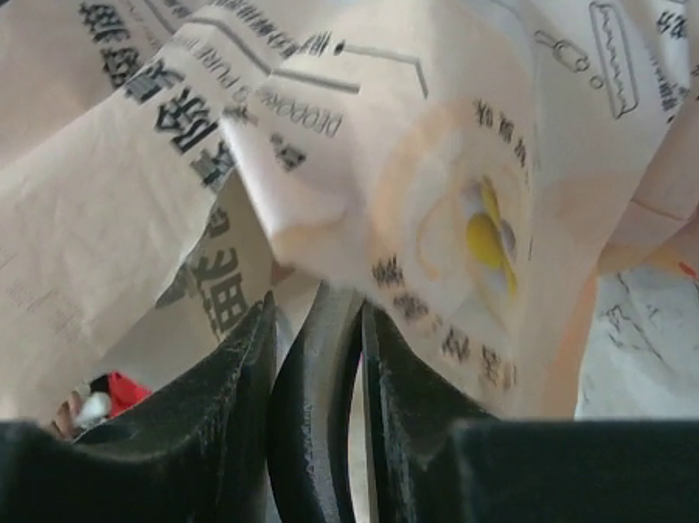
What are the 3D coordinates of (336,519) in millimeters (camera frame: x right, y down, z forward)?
(-2, 45, 107)

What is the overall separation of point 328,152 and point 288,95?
0.01m

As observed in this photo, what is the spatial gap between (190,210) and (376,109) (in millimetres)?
45

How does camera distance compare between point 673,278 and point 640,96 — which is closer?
point 640,96

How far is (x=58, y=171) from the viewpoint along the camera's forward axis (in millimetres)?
127

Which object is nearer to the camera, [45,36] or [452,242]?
[452,242]

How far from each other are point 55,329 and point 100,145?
0.131 ft

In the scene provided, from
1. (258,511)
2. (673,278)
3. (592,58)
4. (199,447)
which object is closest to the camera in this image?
(199,447)

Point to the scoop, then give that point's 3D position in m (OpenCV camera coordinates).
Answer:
[316, 494], at (-0.006, 0.041, 0.109)

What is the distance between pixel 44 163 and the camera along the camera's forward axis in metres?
0.13

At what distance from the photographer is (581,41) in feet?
0.44

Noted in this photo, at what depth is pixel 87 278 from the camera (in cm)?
12.7

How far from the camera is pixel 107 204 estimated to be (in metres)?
0.13

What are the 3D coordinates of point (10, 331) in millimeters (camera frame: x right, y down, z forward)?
(-69, 14, 124)

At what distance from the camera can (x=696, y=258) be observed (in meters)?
0.18

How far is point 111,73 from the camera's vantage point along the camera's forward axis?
151 mm

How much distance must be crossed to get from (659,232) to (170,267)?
0.418 ft

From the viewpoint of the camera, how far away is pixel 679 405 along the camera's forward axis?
229 millimetres
